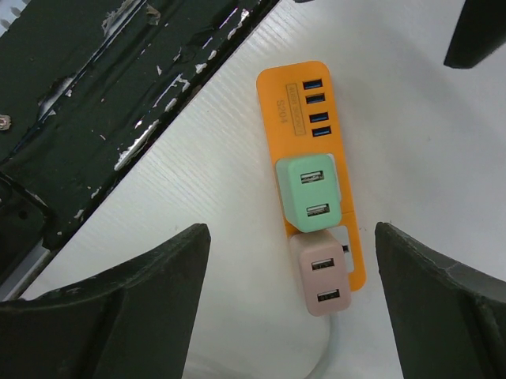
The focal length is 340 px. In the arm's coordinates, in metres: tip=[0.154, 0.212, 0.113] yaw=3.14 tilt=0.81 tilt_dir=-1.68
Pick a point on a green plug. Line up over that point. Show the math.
Green plug: pixel (306, 171)
Spot straight below the gripper: (282, 213)
Offset right in the picture ≈ 0.012 m
Offset up in the picture ≈ 0.024 m
Picture right, in the arm's axes = (cos(yaw), sin(yaw)) = (cos(3.14), sin(3.14)) = (-1.000, 0.002)
Picture up, in the arm's axes = (-sin(yaw), cos(yaw)) = (-0.002, -1.000)
Move = offset right × picture right + offset up × picture up = 0.012 × (-1.000, 0.002) + 0.024 × (-0.002, -1.000) = (-0.012, -0.024) m
New position = tip + move = (0.154, 0.212) + (-0.012, -0.024) = (0.142, 0.188) m
Distance to move = √((-0.012)² + (-0.024)²) = 0.027 m
Lined up to begin with (within 0.02 m)? 0.027 ≥ 0.02, so no
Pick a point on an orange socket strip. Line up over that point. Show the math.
Orange socket strip: pixel (285, 98)
Spot straight below the gripper: (282, 213)
Offset right in the picture ≈ 0.004 m
Offset up in the picture ≈ 0.070 m
Picture right, in the arm's axes = (cos(yaw), sin(yaw)) = (cos(3.14), sin(3.14)) = (-1.000, 0.002)
Picture up, in the arm's axes = (-sin(yaw), cos(yaw)) = (-0.002, -1.000)
Move = offset right × picture right + offset up × picture up = 0.004 × (-1.000, 0.002) + 0.070 × (-0.002, -1.000) = (-0.004, -0.070) m
New position = tip + move = (0.154, 0.212) + (-0.004, -0.070) = (0.150, 0.142) m
Distance to move = √((-0.004)² + (-0.070)²) = 0.070 m
Lined up to begin with (within 0.02 m)? 0.070 ≥ 0.02, so no
